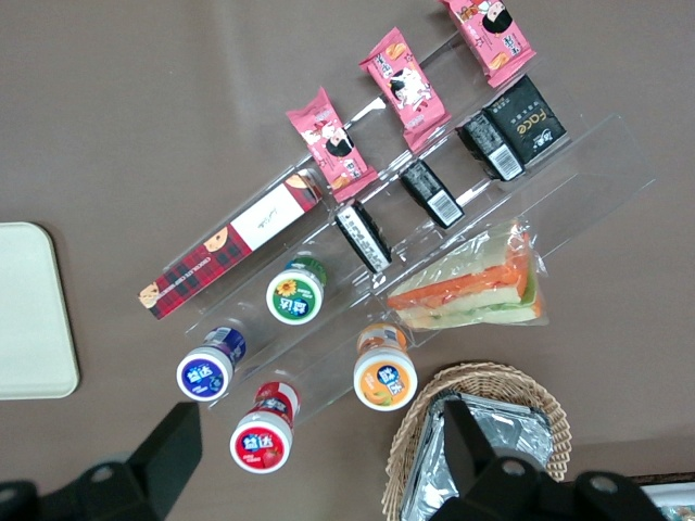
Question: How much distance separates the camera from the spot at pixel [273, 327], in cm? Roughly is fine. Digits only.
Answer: 59

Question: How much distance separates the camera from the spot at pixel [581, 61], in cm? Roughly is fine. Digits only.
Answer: 51

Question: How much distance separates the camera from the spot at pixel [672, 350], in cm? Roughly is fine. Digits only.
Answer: 58

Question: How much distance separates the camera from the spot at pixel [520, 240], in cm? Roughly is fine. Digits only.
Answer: 37

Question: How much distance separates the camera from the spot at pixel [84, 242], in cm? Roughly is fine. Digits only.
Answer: 59

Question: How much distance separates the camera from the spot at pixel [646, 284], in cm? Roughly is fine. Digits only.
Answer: 57

